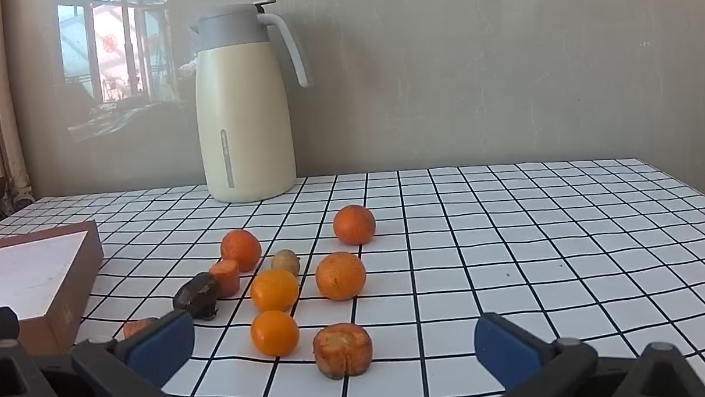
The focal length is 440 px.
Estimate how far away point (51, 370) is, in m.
0.07
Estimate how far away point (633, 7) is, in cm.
54.8
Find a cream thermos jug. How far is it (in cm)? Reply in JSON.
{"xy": [245, 128], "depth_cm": 55.2}
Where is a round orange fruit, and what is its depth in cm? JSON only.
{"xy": [338, 275], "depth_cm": 32.3}
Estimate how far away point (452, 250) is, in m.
0.40
